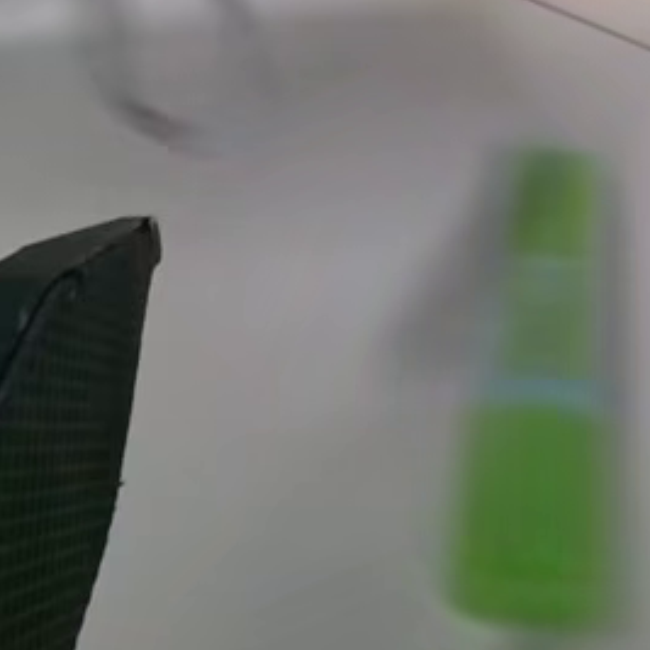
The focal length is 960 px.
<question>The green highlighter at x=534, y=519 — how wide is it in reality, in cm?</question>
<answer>In reality, the green highlighter at x=534, y=519 is 2.4 centimeters wide.</answer>
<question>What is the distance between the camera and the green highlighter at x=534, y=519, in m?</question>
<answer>The distance from the camera to the green highlighter at x=534, y=519 is 0.158 meters.</answer>
